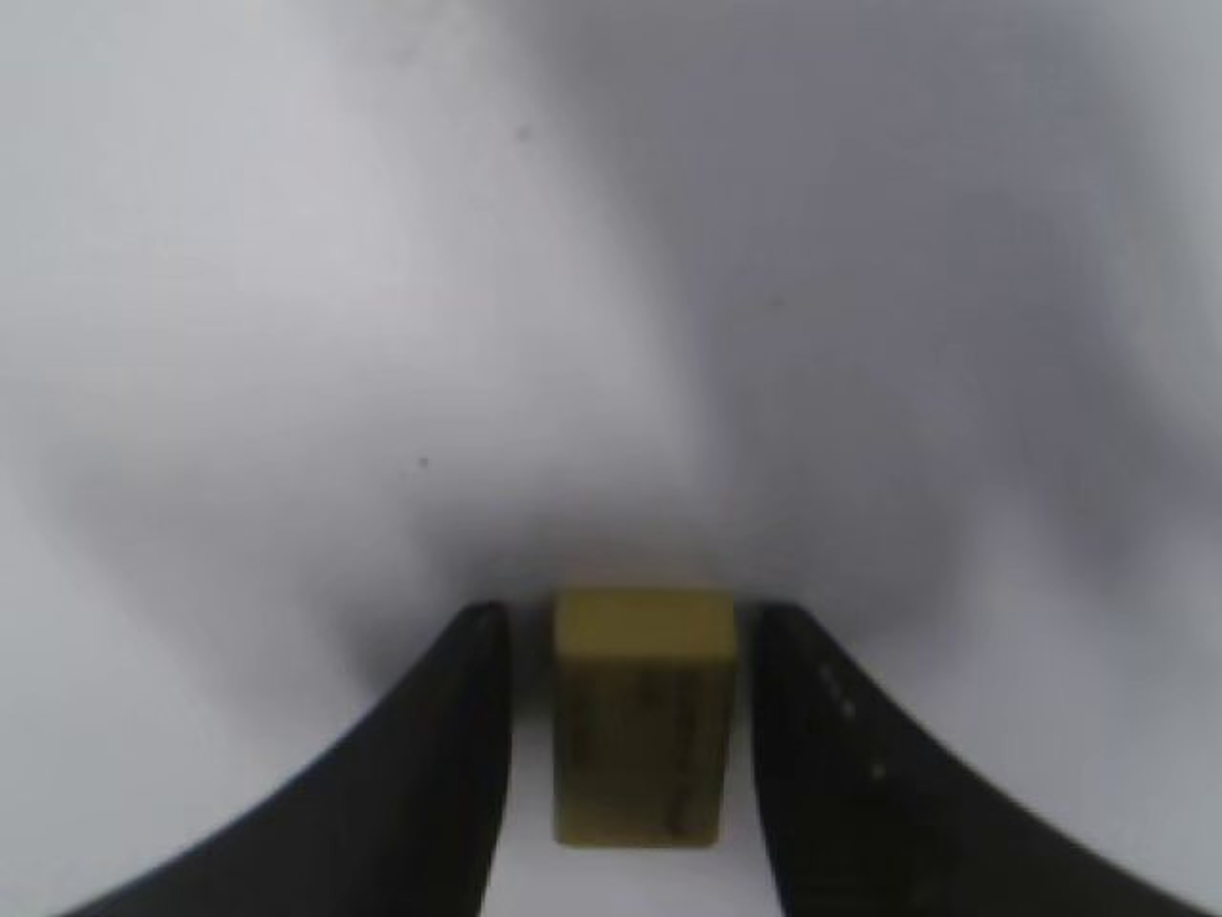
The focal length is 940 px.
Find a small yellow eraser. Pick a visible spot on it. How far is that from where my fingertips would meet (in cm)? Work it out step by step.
Where the fingertips would meet: at (628, 672), depth ≈ 12.0 cm
Small yellow eraser: at (644, 717), depth ≈ 11.2 cm
Ahead = object depth − fingertip depth = 11.2 − 12.0 = -0.8 cm
Right of the fingertips ≈ 0.2 cm
Down from the fingertips ≈ 0.3 cm
Total distance = √(ahead² + right² + down²) = √((-0.8)² + 0.2² + 0.3²) = 0.9 cm
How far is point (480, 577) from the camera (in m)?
0.114
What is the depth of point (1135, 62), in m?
0.090
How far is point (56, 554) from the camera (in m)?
0.111
